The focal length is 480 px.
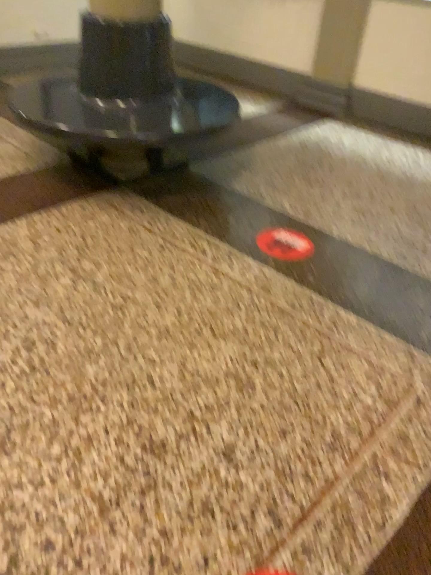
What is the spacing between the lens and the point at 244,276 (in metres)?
2.22

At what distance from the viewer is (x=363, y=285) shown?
223 centimetres

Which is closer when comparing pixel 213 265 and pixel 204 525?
pixel 204 525

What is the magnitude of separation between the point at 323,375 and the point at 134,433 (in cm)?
71

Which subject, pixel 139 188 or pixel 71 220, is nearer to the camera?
pixel 71 220

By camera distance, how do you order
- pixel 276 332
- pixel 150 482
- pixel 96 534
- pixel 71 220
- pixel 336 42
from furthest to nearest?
pixel 336 42 > pixel 71 220 > pixel 276 332 > pixel 150 482 > pixel 96 534

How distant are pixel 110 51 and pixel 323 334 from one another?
1.87 meters

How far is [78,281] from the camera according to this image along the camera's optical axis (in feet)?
6.88

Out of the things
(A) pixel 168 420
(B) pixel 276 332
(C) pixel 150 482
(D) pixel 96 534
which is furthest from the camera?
(B) pixel 276 332

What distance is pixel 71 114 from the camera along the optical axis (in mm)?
2533

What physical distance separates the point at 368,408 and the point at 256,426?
401 millimetres

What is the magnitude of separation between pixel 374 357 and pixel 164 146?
150 cm

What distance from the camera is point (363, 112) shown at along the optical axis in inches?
171

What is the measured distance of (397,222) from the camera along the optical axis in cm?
279

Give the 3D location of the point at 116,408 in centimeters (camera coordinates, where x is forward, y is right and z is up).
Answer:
(155, -32, -41)

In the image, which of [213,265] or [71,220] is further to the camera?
[71,220]

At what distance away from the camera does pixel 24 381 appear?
1612 millimetres

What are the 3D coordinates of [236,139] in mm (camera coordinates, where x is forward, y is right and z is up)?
(3770, 166, 1119)

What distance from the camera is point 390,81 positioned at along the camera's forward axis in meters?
4.11

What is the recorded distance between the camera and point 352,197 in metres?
3.03

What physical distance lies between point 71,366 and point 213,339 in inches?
20.9

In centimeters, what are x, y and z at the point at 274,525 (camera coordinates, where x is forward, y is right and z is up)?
(127, 16, -65)

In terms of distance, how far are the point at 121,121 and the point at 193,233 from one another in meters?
0.70
